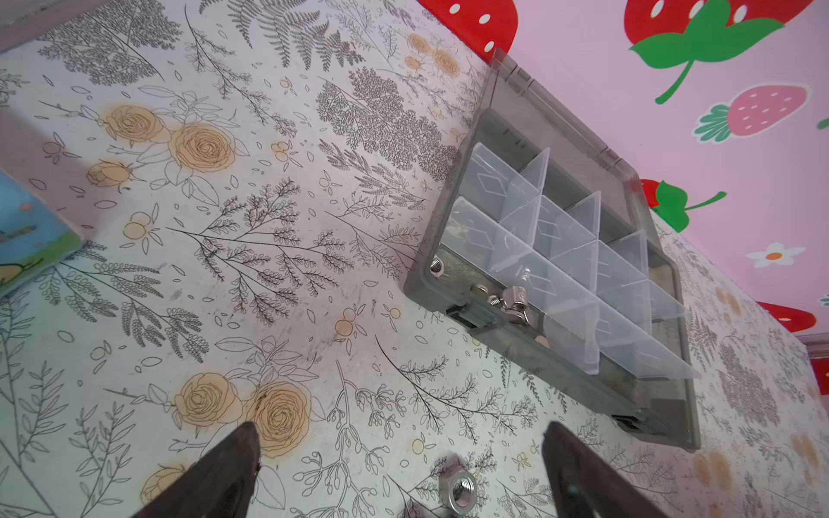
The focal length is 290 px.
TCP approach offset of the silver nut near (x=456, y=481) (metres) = 0.056
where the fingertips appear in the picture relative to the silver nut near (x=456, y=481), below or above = above
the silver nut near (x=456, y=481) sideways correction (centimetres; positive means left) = -3.8
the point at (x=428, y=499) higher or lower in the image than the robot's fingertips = lower
